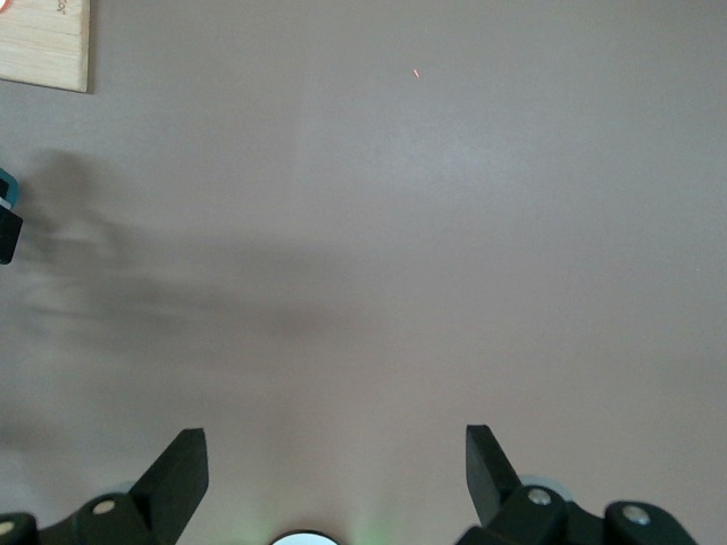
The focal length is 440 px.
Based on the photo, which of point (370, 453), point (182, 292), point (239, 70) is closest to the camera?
point (239, 70)

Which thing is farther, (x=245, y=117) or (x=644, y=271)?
(x=644, y=271)

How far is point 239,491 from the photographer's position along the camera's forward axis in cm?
66.7

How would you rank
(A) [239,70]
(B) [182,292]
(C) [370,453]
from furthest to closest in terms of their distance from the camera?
(C) [370,453], (B) [182,292], (A) [239,70]

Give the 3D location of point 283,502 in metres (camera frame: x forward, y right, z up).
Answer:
(0.672, -0.128, -0.351)

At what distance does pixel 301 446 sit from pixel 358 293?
25.0 centimetres

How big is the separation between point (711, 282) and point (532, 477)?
0.385 meters

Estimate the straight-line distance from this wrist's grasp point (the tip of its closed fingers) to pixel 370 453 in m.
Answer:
0.538

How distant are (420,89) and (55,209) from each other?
0.513m

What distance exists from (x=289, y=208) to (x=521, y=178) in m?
0.315

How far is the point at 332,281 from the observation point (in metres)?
0.610

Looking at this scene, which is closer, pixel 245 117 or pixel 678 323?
pixel 245 117

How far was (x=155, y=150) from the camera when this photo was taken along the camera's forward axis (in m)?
0.575

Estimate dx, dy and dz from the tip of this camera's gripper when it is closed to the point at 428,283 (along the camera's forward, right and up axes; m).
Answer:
(0.448, 0.098, 0.047)

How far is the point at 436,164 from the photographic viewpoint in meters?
0.583

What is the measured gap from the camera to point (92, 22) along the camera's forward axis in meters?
0.545

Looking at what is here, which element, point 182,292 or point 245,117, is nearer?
point 245,117

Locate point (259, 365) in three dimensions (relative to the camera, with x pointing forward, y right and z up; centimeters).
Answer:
(63.1, -15.3, -13.0)

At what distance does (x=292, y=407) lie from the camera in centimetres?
64.3

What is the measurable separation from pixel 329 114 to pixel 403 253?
208mm

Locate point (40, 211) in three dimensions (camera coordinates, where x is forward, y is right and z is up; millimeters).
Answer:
(588, -440, 85)

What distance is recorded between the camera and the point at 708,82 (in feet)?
1.858

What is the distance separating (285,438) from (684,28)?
0.771 metres

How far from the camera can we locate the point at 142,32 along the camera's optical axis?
0.549 m

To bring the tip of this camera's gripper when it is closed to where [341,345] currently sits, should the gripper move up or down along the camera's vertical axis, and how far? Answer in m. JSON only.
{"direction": "down", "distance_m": 0.042}

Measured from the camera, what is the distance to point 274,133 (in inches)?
22.56

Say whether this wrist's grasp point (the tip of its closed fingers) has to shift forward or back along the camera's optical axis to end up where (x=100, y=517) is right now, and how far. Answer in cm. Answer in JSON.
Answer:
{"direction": "back", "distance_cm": 6.4}
